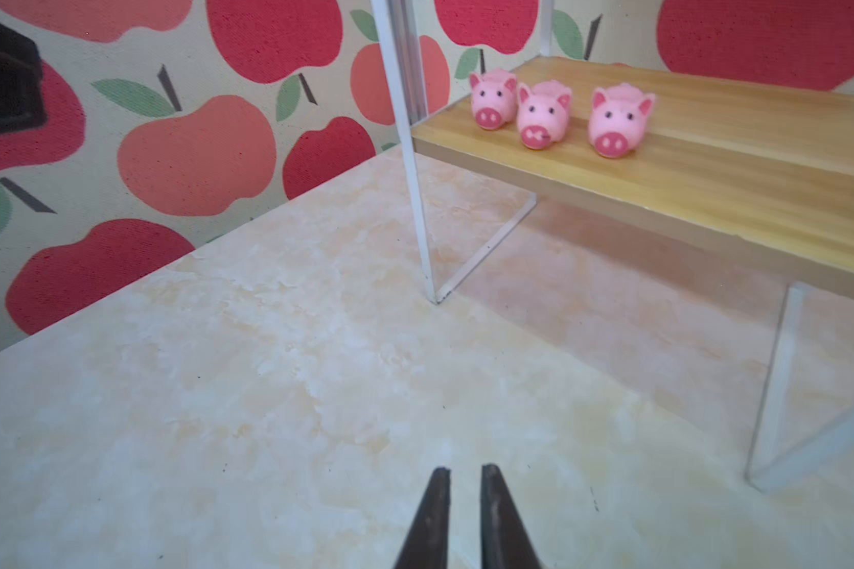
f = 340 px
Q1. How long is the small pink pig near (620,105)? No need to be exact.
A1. 0.04 m end to end.

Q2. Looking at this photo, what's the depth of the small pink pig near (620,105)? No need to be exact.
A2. Somewhere near 0.19 m.

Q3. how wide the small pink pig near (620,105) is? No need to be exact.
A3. I'd say 0.03 m.

